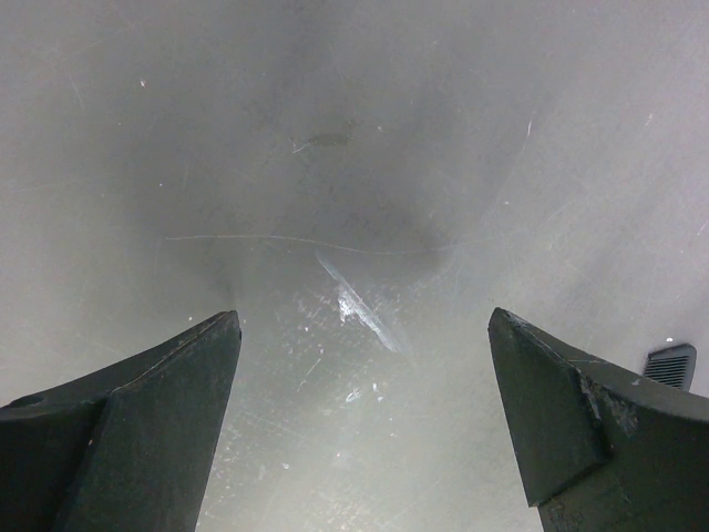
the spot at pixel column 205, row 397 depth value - 12 cm
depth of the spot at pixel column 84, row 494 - 7 cm
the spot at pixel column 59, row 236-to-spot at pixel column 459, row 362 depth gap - 6 cm
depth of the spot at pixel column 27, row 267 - 14 cm
